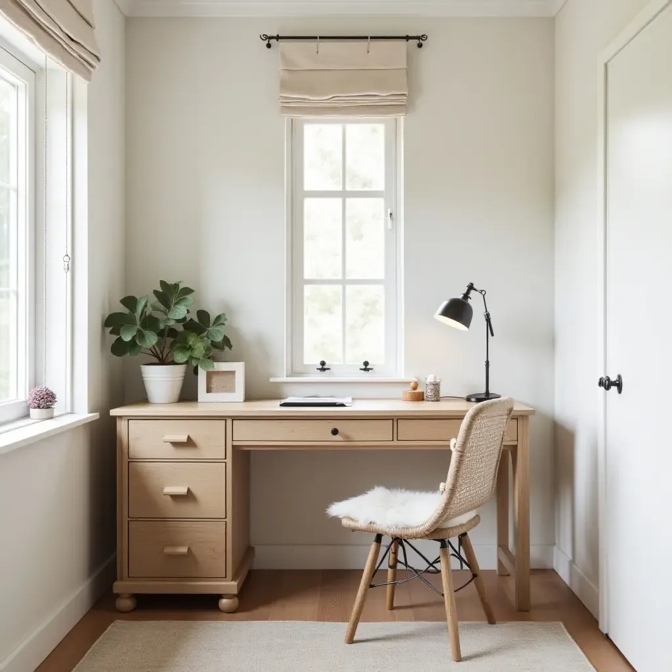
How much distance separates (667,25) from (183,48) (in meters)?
2.08

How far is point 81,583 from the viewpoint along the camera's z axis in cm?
239

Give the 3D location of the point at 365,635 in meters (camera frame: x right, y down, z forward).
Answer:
(0.11, 1.10, 2.23)

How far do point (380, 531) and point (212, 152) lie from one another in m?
1.90

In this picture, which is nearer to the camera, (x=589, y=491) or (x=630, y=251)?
(x=630, y=251)

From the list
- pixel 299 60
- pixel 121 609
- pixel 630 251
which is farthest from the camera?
pixel 299 60

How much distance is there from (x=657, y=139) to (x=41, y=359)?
232 centimetres

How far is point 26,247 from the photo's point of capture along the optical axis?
2305 millimetres

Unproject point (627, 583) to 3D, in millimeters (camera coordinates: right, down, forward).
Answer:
(989, 842, 2061)

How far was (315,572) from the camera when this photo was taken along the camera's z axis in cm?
284

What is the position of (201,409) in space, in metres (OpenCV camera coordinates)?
(-0.55, 0.30, 2.46)

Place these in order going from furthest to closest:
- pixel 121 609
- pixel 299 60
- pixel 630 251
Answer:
pixel 299 60 > pixel 121 609 > pixel 630 251

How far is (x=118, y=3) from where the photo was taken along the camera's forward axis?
2.75m

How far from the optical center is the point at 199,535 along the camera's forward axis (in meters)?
2.42

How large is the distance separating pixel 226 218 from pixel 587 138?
5.33 ft

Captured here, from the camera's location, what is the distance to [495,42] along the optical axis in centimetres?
289

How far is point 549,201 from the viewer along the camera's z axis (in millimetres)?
2895

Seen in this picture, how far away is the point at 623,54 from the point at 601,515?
5.41 feet

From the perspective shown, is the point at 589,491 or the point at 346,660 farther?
the point at 589,491

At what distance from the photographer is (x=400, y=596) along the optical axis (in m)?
2.58

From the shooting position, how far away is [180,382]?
271 cm

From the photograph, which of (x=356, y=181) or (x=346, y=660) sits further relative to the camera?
(x=356, y=181)

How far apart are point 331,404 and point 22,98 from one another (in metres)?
1.69
